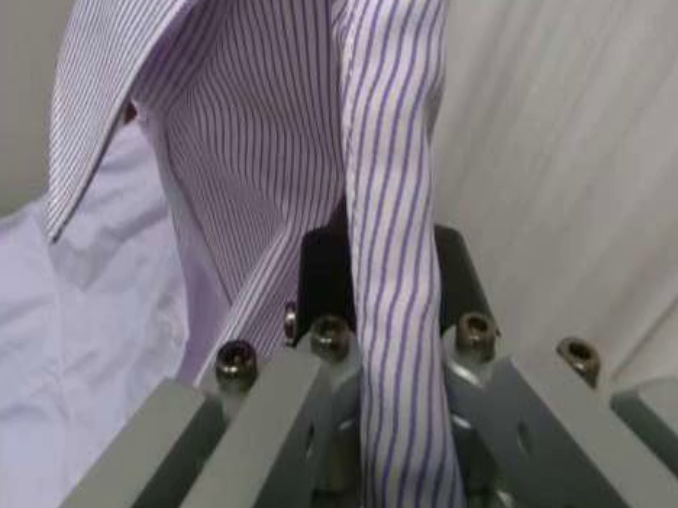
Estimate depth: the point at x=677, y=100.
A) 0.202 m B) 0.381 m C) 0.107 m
B)
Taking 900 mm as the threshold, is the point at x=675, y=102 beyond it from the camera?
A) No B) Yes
A)
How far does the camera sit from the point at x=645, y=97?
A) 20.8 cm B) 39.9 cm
B)
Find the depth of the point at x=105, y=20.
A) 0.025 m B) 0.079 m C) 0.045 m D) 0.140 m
D)
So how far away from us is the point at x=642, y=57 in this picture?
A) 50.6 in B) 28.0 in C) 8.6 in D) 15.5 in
D)
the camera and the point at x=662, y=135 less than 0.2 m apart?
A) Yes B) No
B)
